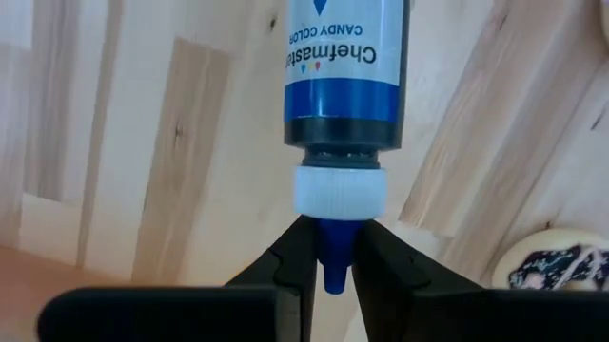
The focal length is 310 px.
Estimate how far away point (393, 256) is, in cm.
7.2
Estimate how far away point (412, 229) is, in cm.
22.1
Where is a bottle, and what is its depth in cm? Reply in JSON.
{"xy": [347, 33], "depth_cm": 7.7}
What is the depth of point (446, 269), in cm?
6.6
